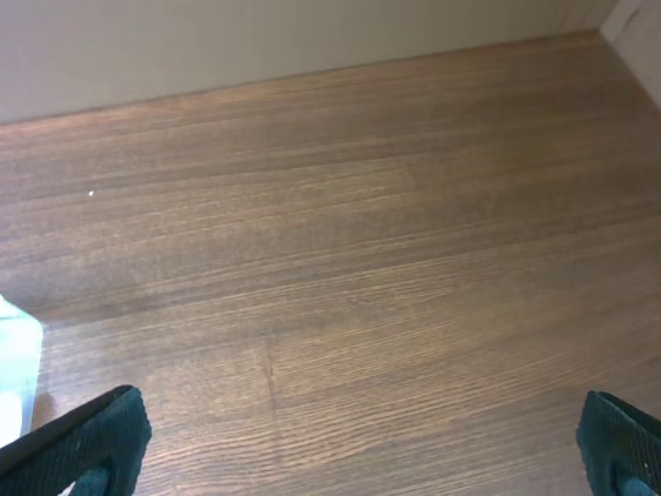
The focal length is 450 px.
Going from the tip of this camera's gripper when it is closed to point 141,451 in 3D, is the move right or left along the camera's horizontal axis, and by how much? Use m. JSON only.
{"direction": "left", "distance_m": 0.046}

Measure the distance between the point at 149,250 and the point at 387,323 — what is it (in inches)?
8.52

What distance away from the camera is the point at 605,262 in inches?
15.57

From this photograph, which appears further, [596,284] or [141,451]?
[596,284]

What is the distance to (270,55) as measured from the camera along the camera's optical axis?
466 millimetres

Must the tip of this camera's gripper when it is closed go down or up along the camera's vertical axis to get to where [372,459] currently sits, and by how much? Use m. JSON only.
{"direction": "down", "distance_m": 0.120}

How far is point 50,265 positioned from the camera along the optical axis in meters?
0.396

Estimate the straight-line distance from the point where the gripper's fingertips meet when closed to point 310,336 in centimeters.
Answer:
27.5

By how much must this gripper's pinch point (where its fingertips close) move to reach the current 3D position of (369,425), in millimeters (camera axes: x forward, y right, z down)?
(241, 24, 99)

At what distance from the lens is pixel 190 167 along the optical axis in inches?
17.37

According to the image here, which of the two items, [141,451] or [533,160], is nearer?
[141,451]

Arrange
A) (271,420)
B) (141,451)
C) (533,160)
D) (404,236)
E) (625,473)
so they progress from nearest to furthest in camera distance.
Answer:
(625,473)
(141,451)
(271,420)
(404,236)
(533,160)

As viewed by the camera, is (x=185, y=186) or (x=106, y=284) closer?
(x=106, y=284)

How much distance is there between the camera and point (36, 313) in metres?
0.377

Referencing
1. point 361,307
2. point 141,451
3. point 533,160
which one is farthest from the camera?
point 533,160

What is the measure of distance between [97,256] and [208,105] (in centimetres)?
19.0

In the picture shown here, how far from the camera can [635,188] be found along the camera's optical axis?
1.418ft

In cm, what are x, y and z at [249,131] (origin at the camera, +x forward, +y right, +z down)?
(46.2, -8.1, -11.9)

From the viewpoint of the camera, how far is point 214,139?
1.496 feet

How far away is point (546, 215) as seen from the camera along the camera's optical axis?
1.370 ft

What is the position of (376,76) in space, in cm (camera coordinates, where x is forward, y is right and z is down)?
(49.8, 5.3, -19.3)

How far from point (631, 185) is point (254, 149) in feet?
1.265

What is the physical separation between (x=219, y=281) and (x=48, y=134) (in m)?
0.242

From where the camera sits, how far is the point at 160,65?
44.6cm

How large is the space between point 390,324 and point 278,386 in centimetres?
10.2

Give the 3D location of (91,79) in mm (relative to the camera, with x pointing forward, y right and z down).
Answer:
(443, -229, -163)

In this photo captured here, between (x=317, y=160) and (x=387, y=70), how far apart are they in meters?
0.150
